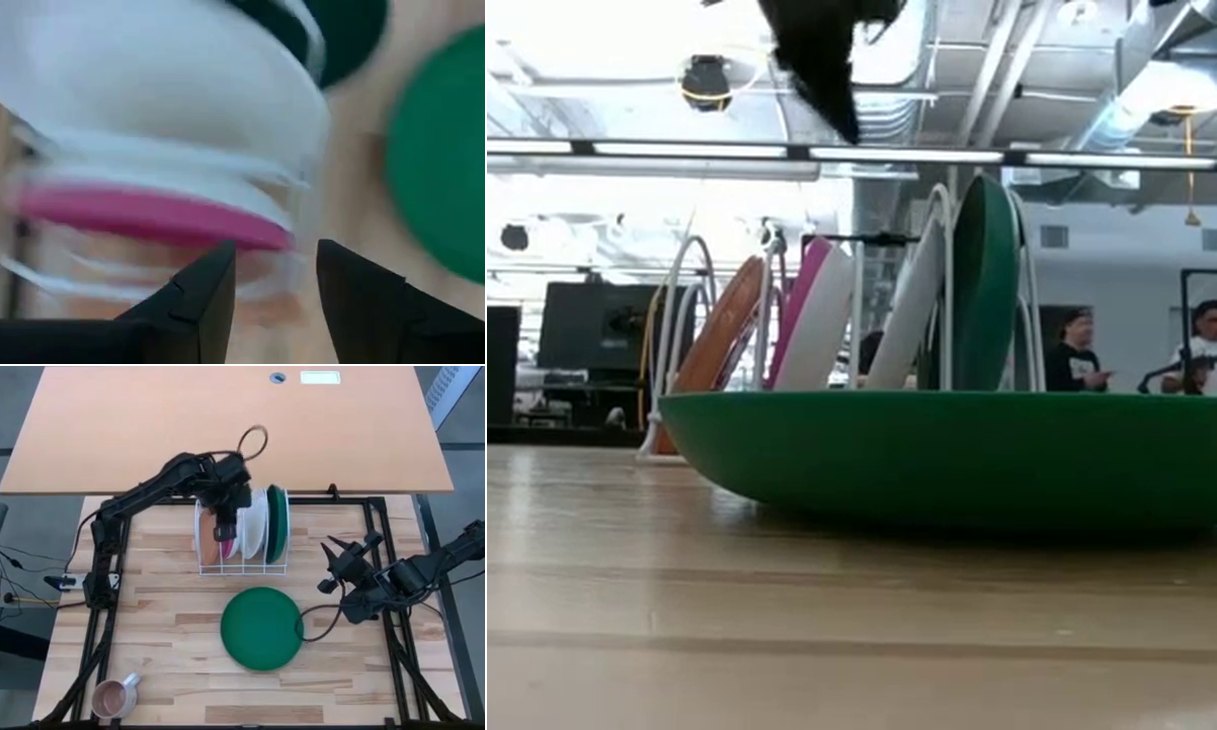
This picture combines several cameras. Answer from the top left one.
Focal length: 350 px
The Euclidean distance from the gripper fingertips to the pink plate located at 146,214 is 0.084 m.
